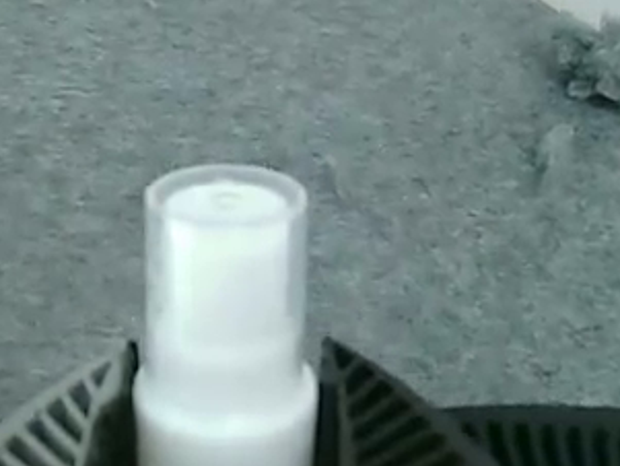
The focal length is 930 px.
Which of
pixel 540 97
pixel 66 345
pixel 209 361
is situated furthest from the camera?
pixel 540 97

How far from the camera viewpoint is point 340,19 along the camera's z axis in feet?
1.959

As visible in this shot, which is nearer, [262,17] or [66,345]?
[66,345]

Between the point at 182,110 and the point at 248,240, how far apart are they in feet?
1.235

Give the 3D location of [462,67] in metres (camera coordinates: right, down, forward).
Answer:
(0.096, -0.105, 0.591)

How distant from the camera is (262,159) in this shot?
463mm

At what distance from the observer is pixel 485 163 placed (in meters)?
0.513

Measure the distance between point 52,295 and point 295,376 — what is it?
0.849 feet

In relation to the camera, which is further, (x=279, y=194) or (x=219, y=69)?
(x=219, y=69)

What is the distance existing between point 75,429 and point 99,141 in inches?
13.67

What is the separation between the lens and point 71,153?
42.7 cm

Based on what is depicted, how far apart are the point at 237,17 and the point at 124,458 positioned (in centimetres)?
47.6

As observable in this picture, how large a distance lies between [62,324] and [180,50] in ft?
0.718

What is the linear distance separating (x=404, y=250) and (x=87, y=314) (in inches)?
6.12

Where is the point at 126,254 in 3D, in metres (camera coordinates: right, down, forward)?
(-0.077, 0.009, 0.387)

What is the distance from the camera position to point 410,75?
0.567 metres

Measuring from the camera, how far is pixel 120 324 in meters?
0.358

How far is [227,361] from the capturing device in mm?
115

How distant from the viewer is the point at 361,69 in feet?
1.824

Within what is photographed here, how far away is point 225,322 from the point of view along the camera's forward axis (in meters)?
0.113

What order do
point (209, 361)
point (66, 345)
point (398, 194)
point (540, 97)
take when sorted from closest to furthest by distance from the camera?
1. point (209, 361)
2. point (66, 345)
3. point (398, 194)
4. point (540, 97)

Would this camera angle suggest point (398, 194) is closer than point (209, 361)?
No

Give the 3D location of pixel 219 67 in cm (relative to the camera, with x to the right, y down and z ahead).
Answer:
(-5.1, -9.3, 51.7)
